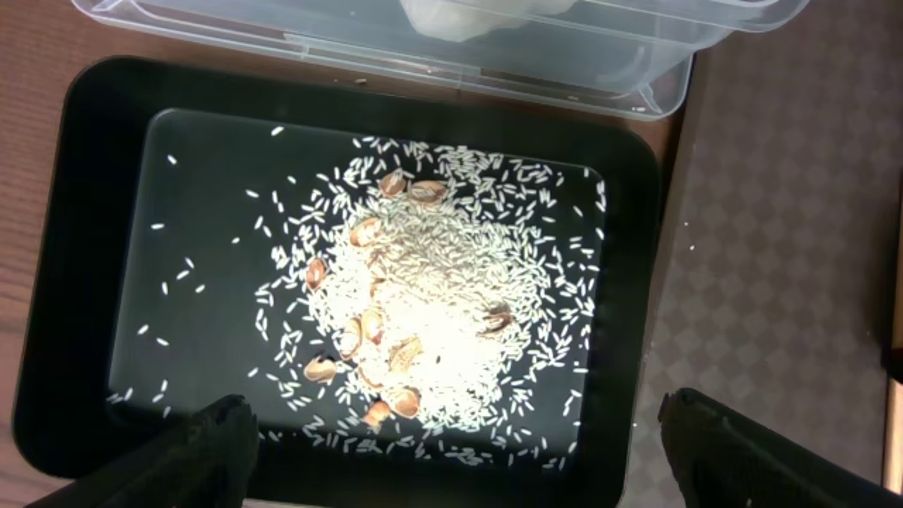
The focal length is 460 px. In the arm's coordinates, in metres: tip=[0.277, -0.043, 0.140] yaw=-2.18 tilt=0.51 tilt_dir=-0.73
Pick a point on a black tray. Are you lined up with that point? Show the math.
Black tray: pixel (71, 432)
Where the gripper would land: (434, 334)
Gap right in the picture: about -0.170 m
Gap up in the picture: about -0.046 m
Picture right, in the arm's axes = (cos(yaw), sin(yaw)) = (cos(-2.18), sin(-2.18)) = (-0.572, -0.820)
Picture up, in the arm's axes = (-sin(yaw), cos(yaw)) = (0.820, -0.572)
Move = gap right * picture right + gap up * picture up = -0.170 * (-0.572, -0.820) + (-0.046) * (0.820, -0.572) = (0.060, 0.166) m
Target = tip + move = (0.277, -0.043) + (0.060, 0.166) = (0.337, 0.123) m
Length of the move = sqrt(0.060^2 + 0.166^2) = 0.177 m
Lined up (within 0.02 m)? 0.177 >= 0.02, so no
